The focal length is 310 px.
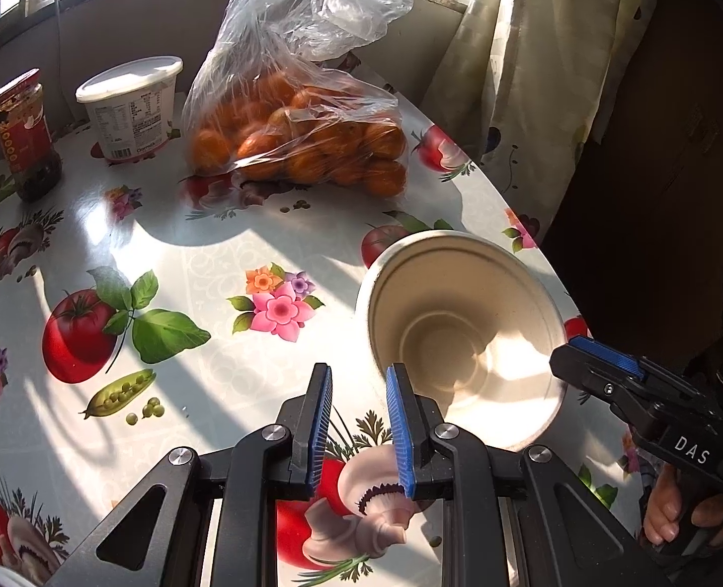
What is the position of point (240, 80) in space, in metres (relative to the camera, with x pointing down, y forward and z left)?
(-0.174, 0.193, 0.097)

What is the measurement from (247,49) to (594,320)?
0.99m

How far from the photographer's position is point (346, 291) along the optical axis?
0.680ft

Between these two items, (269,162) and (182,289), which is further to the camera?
(269,162)

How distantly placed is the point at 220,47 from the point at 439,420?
0.923 ft

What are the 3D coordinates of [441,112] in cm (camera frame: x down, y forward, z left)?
(-35.7, 52.2, -15.9)

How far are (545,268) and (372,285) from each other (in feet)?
0.64

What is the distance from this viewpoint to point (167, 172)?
9.13 inches

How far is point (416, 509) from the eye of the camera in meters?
0.14

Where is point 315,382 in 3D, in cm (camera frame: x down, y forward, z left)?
(3.2, 10.7, 1.7)

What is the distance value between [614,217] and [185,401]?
3.098ft

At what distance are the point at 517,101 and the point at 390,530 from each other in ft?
1.58

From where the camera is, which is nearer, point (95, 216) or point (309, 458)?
point (309, 458)

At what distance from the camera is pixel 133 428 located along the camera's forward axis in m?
0.12

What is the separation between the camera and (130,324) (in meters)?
0.15

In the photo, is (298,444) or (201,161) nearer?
(298,444)

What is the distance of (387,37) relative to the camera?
1.340 feet

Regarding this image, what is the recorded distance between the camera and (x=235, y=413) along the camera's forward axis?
0.480 feet

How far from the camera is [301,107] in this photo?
223mm

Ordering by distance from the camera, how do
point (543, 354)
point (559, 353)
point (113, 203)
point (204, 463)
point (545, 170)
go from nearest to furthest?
point (204, 463) < point (559, 353) < point (543, 354) < point (113, 203) < point (545, 170)

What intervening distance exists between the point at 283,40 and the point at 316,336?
0.23m

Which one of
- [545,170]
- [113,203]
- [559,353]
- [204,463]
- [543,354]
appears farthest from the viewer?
[545,170]

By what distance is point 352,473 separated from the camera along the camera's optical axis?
0.474ft
